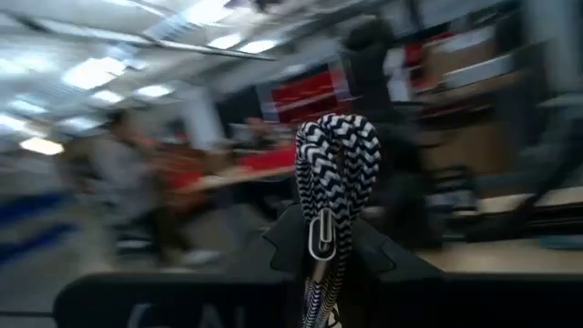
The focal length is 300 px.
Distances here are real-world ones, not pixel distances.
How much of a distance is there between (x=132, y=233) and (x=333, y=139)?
12.754 feet

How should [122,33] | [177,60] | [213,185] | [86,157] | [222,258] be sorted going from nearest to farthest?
[213,185], [222,258], [86,157], [122,33], [177,60]

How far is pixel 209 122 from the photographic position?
14.246 feet

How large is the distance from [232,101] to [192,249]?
6.986ft

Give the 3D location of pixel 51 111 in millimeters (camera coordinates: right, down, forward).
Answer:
(-3329, -759, 4008)

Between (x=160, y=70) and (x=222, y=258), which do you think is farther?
(x=160, y=70)

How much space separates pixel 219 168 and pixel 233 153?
23.0 centimetres

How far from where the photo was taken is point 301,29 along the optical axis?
4019 millimetres

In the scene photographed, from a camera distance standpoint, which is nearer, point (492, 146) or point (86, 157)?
point (492, 146)

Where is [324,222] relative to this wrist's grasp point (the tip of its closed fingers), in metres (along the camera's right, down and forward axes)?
(-0.002, -0.004, -0.030)

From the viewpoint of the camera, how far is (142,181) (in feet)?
10.614

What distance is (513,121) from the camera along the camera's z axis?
6.134 ft

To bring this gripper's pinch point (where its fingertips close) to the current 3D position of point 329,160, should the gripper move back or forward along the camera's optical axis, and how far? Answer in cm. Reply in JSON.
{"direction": "back", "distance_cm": 2.7}

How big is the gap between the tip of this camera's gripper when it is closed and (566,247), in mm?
517

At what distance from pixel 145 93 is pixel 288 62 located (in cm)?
215.5

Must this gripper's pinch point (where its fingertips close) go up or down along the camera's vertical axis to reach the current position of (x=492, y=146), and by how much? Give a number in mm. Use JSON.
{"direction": "up", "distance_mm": 153}

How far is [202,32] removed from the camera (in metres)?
4.079

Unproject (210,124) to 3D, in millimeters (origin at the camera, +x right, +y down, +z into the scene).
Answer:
(-1218, -625, 4340)

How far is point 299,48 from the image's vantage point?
160.63 inches

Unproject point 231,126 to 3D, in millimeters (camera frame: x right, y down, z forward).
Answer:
(-907, -596, 4330)

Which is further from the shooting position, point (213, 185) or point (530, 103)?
point (213, 185)

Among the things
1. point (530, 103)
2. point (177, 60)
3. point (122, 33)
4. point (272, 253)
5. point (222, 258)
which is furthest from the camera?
point (177, 60)

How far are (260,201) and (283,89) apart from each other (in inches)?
64.05

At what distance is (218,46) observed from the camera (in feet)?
13.551

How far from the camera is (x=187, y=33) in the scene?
4067mm

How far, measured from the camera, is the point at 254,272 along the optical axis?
0.058 meters

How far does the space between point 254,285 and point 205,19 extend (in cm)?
445.0
